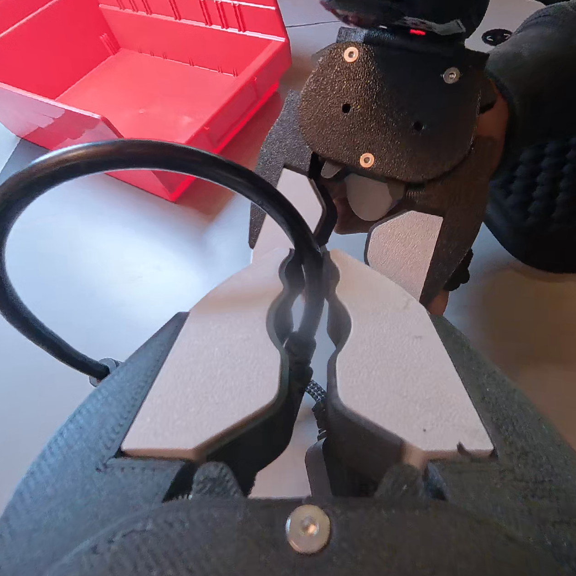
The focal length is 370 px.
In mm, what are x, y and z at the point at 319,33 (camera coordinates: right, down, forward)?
(43, -326, 455)

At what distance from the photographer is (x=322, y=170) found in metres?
0.16

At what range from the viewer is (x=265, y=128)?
383mm

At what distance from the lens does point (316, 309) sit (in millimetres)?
149

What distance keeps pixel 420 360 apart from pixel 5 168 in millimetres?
509

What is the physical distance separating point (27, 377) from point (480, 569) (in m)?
0.33

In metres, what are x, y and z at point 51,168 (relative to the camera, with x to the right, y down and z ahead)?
(-0.061, -0.032, 0.099)

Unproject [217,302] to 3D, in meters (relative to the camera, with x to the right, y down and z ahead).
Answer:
(-0.018, 0.003, 0.100)

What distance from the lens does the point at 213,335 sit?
0.294 feet

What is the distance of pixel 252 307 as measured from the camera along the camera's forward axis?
3.84 inches

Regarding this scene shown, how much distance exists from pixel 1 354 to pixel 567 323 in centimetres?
41.9

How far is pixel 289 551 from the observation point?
0.05m

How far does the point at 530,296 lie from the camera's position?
0.25 meters

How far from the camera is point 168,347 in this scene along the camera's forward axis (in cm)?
8.7

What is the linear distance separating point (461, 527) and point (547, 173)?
12.14 inches

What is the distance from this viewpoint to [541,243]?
0.25 m
